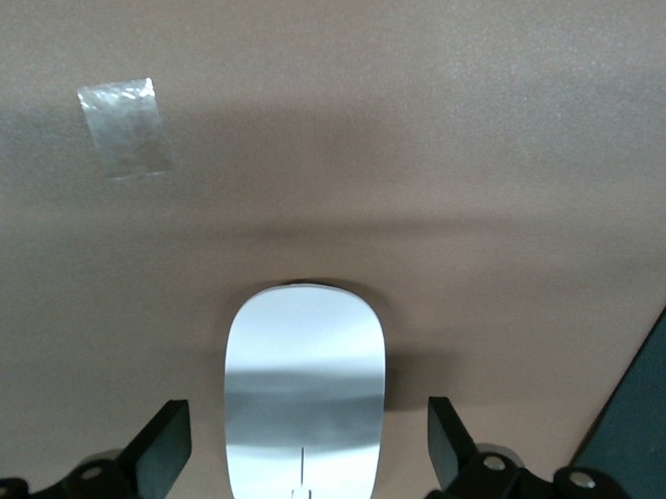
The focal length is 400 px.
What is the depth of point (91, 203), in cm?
14.0
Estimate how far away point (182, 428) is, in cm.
14.5
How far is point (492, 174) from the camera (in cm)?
14.0
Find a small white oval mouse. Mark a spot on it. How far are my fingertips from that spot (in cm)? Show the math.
Where the fingertips would meet: pixel (310, 406), depth ≈ 16.4 cm
Small white oval mouse: pixel (306, 363), depth ≈ 14.6 cm
Forward = object depth - fingertip depth = 14.6 - 16.4 = -1.8 cm
Right of the fingertips ≈ 0.0 cm
Down from the fingertips ≈ -2.3 cm
Distance = sqrt(forward^2 + right^2 + down^2) = sqrt((-1.8)^2 + 0.0^2 + (-2.3)^2) = 2.9 cm
